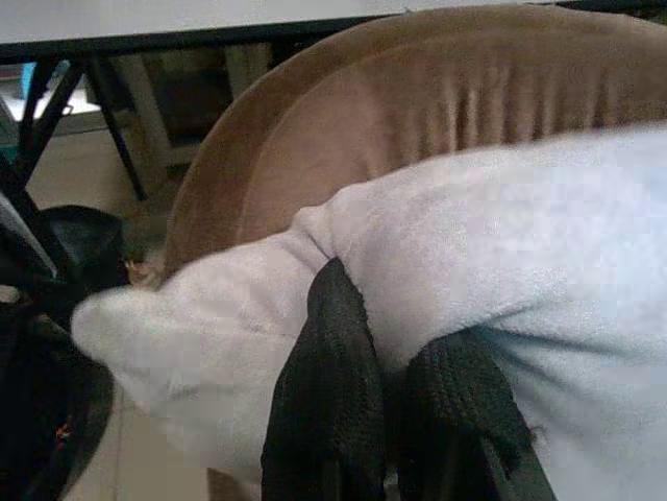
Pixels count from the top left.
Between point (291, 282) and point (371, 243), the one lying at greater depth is point (291, 282).
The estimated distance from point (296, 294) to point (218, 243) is three hundred thirty millimetres.
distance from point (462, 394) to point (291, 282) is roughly sixty-one millimetres
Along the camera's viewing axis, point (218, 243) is four hundred twenty-one millimetres out.
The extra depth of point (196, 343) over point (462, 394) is forty-three millimetres.
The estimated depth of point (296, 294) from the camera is one hundred ten millimetres.
